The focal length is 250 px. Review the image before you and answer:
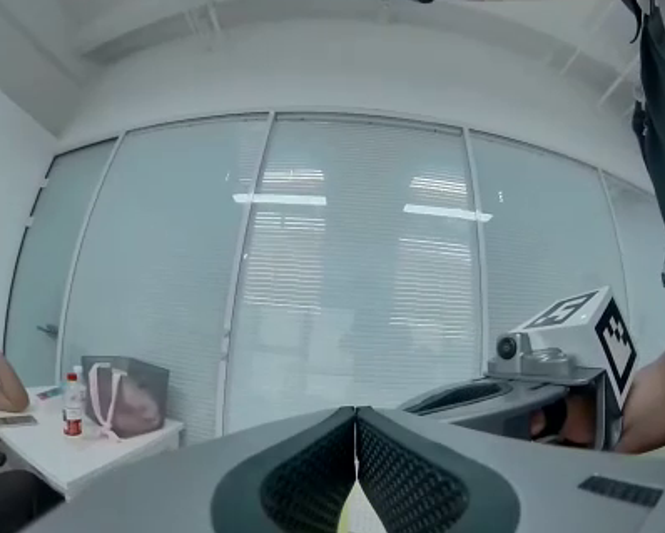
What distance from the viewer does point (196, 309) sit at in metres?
1.06

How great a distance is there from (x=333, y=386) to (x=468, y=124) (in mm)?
1599

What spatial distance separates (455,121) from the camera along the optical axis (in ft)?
4.22

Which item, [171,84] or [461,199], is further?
[171,84]

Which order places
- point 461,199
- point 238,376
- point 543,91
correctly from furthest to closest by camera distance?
point 543,91, point 461,199, point 238,376

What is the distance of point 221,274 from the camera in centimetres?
109.8

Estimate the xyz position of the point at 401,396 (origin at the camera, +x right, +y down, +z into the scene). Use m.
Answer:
(0.281, 0.538, 0.933)

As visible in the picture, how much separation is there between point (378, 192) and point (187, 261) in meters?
0.96

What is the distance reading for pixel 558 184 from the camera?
1145 millimetres

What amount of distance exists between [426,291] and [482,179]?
2.298 ft

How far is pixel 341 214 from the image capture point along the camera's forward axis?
115.6 centimetres

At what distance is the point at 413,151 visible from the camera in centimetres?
124.0

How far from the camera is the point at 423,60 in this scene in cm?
145.9

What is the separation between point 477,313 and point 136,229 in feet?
5.77

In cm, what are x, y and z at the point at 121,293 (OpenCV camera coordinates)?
(-108.6, 11.9, 109.9)

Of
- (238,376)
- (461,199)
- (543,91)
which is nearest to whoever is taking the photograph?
(238,376)

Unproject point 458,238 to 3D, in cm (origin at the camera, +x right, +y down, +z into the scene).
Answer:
(58.9, -14.0, 109.6)

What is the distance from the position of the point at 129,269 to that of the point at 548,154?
8.226ft

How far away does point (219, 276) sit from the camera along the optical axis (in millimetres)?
1096

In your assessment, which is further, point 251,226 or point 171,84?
point 171,84

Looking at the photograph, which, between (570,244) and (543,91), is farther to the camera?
(543,91)

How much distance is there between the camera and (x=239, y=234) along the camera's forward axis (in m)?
1.14

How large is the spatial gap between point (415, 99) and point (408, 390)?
5.254 ft
